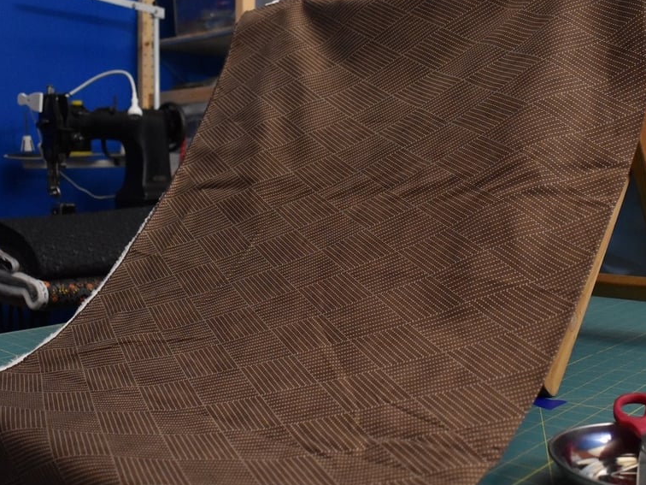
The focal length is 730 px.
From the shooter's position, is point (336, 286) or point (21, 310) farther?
point (21, 310)

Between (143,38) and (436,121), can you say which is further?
(143,38)

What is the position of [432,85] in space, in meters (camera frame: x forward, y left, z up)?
(0.83, -0.13, 0.18)

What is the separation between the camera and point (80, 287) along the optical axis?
1254 mm

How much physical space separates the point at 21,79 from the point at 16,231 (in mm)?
661

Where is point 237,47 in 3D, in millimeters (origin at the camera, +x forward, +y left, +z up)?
(1070, 126, 286)

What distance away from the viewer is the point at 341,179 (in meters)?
0.82

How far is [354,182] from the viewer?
2.65 feet

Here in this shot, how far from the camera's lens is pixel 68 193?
6.25 ft

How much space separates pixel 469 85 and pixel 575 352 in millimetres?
367

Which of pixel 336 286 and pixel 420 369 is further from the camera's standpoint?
pixel 336 286

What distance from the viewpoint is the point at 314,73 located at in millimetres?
949

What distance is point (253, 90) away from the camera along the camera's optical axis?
0.99 m

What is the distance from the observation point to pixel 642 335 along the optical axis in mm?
999

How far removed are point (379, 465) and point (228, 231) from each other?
0.42 m

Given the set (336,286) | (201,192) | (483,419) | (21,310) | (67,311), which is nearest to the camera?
(483,419)

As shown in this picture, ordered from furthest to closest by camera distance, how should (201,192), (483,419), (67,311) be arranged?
(67,311), (201,192), (483,419)

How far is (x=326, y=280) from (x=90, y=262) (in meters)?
0.68

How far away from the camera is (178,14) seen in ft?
6.73

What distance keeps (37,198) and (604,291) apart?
136 cm

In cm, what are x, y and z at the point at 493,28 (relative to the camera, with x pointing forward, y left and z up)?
(83, -20, 24)

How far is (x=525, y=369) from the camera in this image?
0.55 meters

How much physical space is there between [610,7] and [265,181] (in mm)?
426
